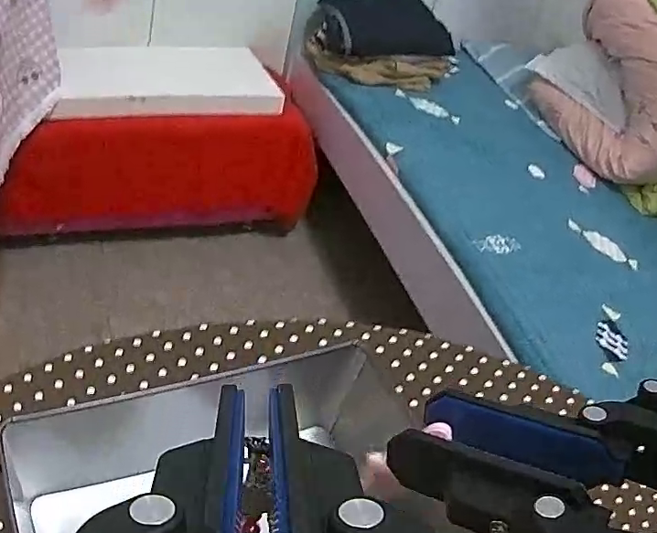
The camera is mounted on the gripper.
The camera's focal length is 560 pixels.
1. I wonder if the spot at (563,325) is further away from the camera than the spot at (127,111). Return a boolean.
false
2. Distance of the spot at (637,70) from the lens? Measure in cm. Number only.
117.4
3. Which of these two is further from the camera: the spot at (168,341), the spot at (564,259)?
spot at (564,259)
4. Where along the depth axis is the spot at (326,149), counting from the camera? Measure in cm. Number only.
133.3
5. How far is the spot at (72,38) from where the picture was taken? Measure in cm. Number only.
124.1
